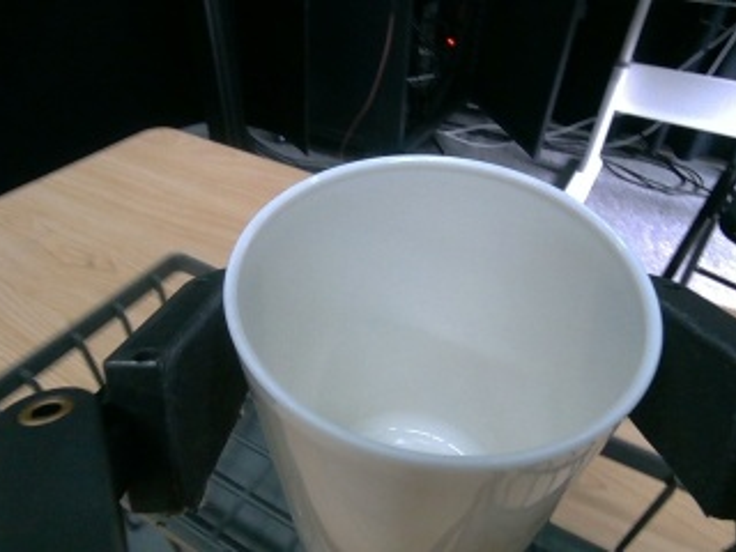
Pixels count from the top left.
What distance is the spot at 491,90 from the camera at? About 1.84m
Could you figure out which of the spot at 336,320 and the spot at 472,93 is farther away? The spot at 472,93
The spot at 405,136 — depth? About 1.63m
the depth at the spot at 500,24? About 1.71m
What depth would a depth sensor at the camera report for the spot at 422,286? About 0.13m
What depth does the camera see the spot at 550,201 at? About 0.09m
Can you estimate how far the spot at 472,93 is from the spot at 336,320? About 2.05m
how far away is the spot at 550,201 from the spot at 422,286 About 0.04m
